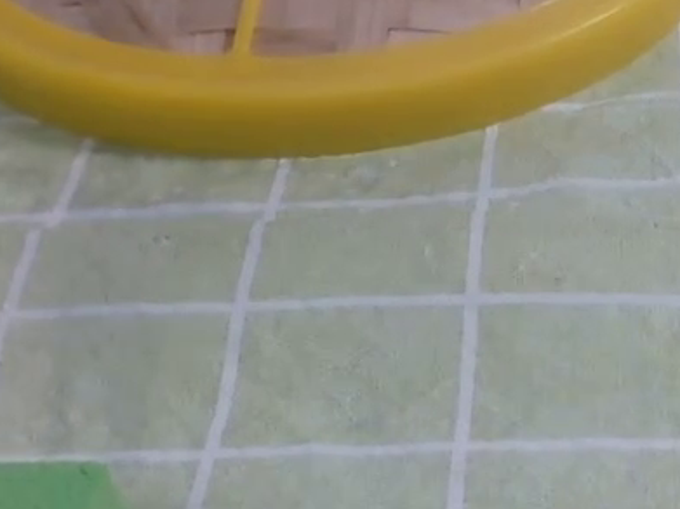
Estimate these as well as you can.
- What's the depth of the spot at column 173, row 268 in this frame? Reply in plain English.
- I'd say 14.3 inches.
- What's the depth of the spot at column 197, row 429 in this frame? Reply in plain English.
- I'd say 12.6 inches.
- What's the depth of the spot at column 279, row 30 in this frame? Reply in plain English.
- I'd say 15.7 inches.
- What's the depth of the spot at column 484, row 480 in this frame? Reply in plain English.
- I'd say 11.8 inches.
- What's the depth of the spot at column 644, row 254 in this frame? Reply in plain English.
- I'd say 13.6 inches.
